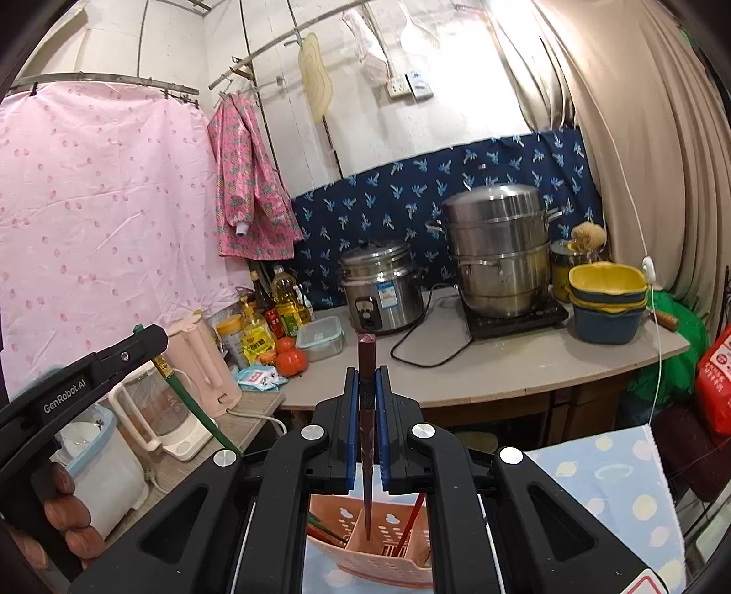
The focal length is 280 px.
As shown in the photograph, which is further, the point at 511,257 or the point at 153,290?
the point at 153,290

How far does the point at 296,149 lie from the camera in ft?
3.59

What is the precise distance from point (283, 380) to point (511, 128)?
4.054ft

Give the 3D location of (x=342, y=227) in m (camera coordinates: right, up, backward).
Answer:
(-0.099, 0.313, -1.084)

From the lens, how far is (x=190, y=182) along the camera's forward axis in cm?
87.3

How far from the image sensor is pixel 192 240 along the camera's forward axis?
0.90m

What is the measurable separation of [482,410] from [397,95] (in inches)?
44.99

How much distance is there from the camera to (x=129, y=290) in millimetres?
614

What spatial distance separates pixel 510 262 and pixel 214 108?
1.36 m

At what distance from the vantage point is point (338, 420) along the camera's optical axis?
3.32 inches

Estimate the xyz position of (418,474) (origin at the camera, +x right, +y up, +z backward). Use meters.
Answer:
(0.013, -0.043, -0.063)

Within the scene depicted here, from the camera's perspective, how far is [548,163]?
0.75 metres

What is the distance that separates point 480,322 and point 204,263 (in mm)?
982

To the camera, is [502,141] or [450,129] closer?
[502,141]

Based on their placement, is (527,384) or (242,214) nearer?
(527,384)

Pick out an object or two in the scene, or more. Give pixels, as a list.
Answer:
- blue dotted tablecloth (612, 484)

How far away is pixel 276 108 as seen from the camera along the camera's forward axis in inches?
40.46

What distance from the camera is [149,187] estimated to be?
2.247 feet
